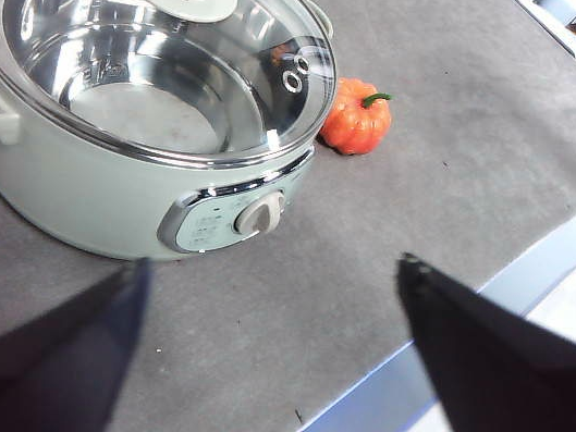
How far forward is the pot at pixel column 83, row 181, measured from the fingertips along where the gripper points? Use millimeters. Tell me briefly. That'd be 149 mm.
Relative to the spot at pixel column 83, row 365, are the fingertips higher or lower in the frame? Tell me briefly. In the frame, the fingertips appear higher than the spot at pixel column 83, row 365.
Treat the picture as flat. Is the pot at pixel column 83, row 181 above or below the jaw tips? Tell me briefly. The pot at pixel column 83, row 181 appears above the jaw tips in the picture.
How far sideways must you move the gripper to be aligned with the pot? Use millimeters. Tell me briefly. Close to 110 mm to the left.
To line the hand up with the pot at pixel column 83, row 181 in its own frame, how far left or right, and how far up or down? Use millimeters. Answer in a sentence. Move the gripper 110 mm to the left and 33 mm down.
